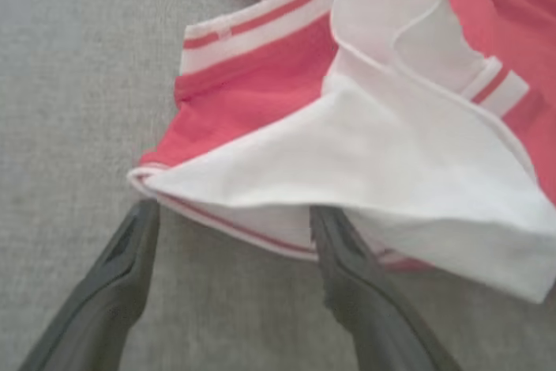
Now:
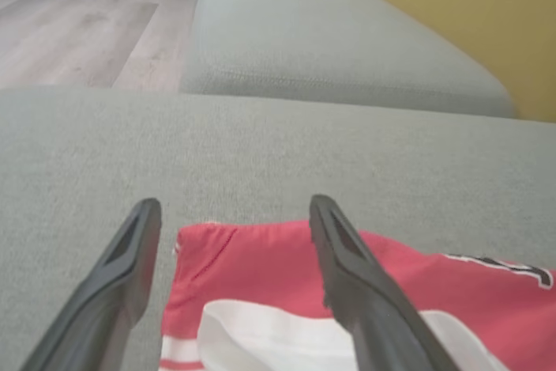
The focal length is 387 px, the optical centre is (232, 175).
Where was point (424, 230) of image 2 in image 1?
hidden
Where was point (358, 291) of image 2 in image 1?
on the gripper
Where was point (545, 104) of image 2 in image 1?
out of view
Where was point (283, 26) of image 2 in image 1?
out of view
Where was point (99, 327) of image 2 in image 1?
on the gripper
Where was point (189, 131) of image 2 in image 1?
out of view
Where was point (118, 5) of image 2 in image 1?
out of view
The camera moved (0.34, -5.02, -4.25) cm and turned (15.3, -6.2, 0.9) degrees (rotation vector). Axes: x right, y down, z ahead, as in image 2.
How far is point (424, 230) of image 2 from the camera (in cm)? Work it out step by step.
In image 1: hidden, so can't triangulate
Estimated depth ≈ 25.4 cm
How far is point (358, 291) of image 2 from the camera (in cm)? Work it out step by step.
In image 1: it moves with the camera, so can't triangulate
Estimated depth ≈ 7.7 cm
